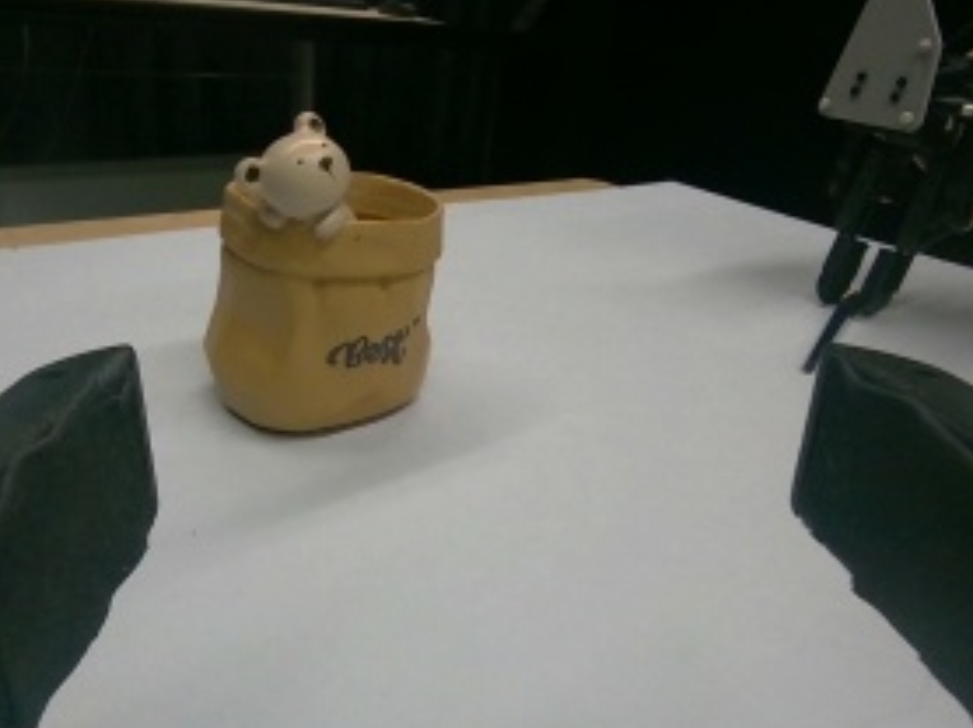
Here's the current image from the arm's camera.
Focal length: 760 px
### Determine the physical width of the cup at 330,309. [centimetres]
7.2

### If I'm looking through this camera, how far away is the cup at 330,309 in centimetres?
25.0

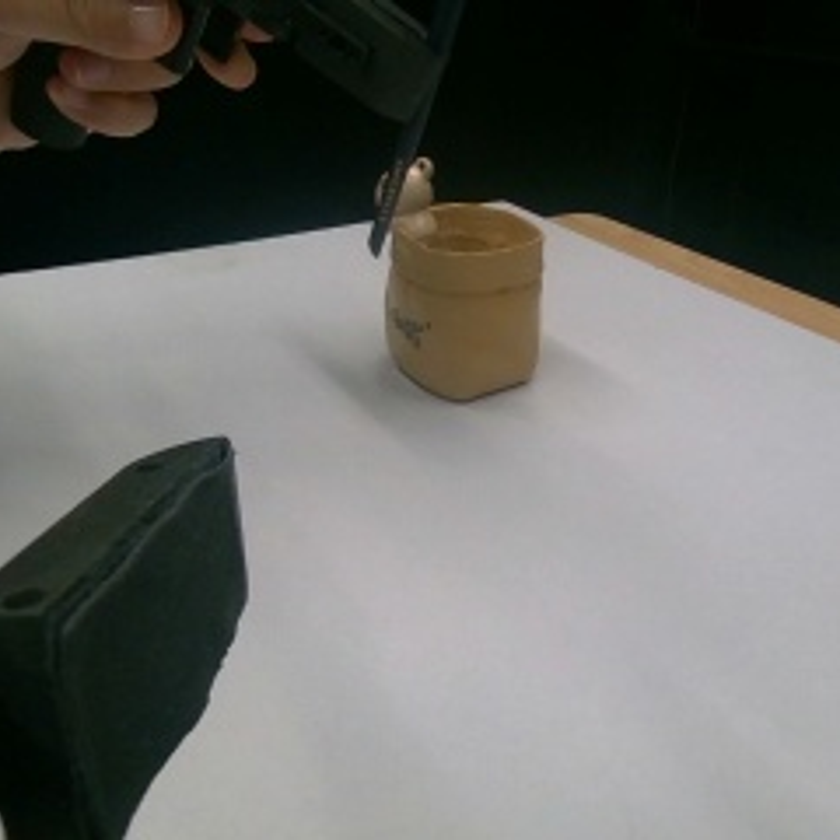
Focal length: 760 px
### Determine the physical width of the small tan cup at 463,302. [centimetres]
7.5

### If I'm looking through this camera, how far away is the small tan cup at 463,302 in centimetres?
35.0

